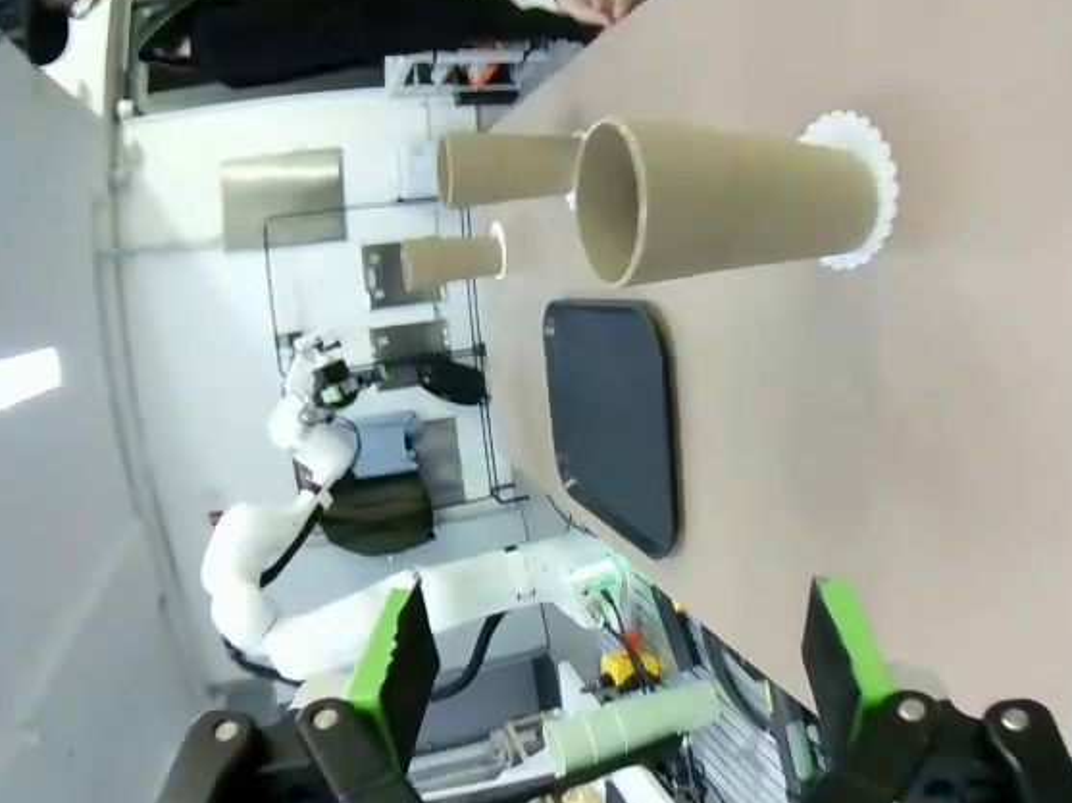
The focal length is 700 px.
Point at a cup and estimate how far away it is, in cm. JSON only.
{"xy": [674, 199], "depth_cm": 30.9}
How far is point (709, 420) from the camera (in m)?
0.590
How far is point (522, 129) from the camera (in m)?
0.935
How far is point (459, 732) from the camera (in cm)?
510.1
